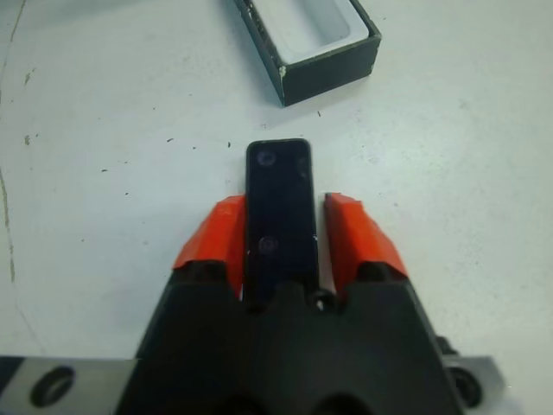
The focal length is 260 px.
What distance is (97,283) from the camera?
119mm

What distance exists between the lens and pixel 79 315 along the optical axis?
0.380 feet

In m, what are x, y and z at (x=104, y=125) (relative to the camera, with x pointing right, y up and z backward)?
(-0.098, 0.053, -0.140)

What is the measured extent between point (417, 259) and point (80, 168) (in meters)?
0.171

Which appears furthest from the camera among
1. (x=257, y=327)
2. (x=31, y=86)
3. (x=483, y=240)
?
(x=31, y=86)

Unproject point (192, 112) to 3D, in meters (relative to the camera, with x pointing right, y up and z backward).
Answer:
(-0.049, 0.059, -0.136)

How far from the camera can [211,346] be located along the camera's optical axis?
0.048 m

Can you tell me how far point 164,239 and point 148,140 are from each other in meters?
0.055

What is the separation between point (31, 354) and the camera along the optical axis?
11.4cm

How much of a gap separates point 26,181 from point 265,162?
13.4 centimetres

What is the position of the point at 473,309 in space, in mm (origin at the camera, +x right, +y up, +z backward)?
(74, -33, -101)

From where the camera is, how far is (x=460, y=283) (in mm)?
103

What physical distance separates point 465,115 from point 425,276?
7.9cm

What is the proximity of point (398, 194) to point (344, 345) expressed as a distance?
0.085 metres

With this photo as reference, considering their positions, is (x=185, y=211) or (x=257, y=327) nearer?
(x=257, y=327)

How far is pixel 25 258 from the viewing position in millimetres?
125

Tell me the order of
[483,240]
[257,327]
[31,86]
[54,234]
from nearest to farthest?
1. [257,327]
2. [483,240]
3. [54,234]
4. [31,86]

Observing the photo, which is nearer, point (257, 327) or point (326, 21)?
point (257, 327)

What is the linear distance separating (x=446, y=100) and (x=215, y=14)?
13.8 centimetres

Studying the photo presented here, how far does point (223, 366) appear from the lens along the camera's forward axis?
45mm

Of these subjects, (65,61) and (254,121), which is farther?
(65,61)

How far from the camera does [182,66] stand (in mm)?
144

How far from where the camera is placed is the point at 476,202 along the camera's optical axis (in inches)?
4.35
